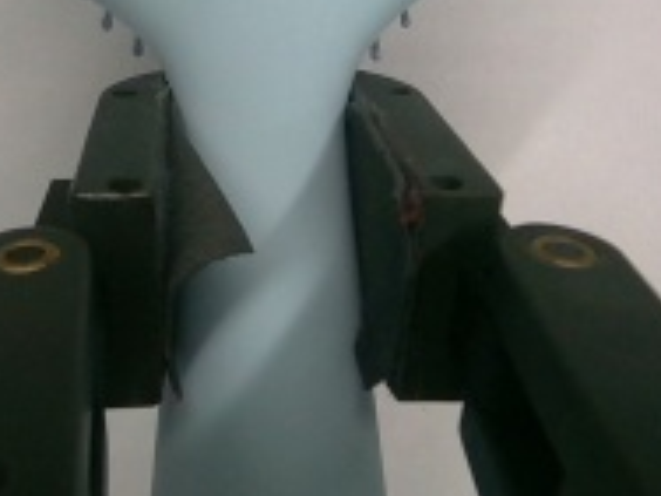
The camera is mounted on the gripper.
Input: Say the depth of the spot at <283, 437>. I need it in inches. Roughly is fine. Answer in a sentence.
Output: The depth of the spot at <283, 437> is 3 inches.
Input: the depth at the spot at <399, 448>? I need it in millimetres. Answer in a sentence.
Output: From the viewpoint of this photo, the spot at <399, 448> is 160 millimetres away.
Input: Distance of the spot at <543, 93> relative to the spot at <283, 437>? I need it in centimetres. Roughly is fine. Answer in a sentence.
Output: Measured in 3D, the distance from the spot at <283, 437> to the spot at <543, 93> is 12 centimetres.
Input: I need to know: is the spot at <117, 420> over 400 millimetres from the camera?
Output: Nope.
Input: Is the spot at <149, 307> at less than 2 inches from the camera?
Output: Nope.
